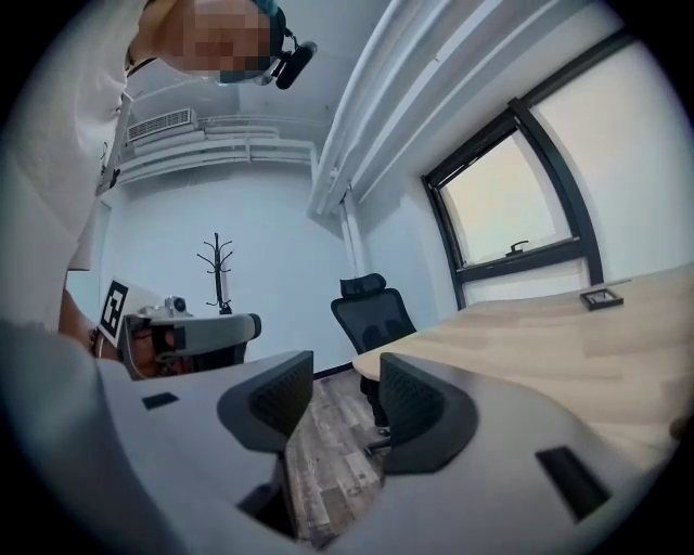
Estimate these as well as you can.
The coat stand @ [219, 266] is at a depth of 1.36 m.
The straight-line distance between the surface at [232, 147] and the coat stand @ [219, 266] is 1.39 m.
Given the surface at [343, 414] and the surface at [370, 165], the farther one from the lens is the surface at [370, 165].
